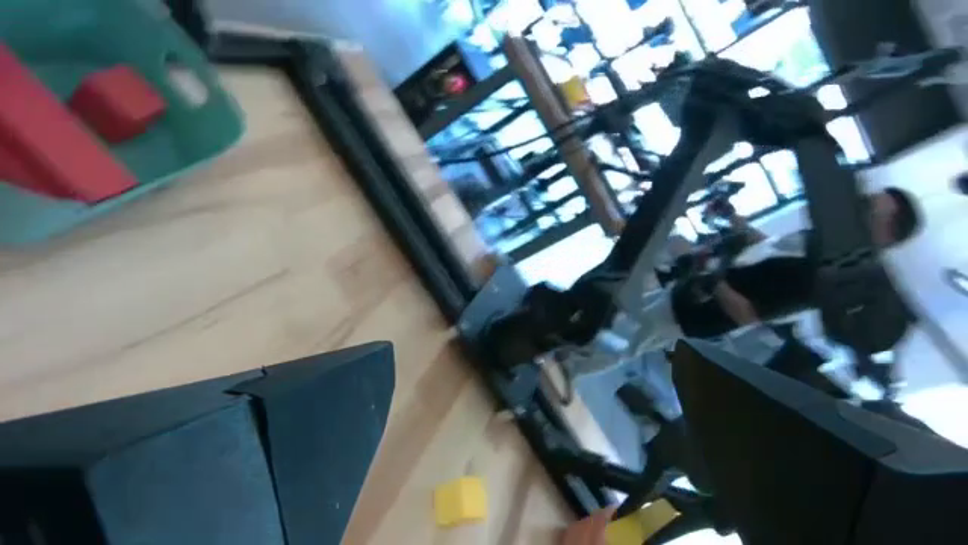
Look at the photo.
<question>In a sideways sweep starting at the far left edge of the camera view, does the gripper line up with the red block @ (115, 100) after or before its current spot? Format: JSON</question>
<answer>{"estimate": "before"}</answer>
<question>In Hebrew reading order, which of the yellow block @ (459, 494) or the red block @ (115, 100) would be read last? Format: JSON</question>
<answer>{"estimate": "the red block"}</answer>
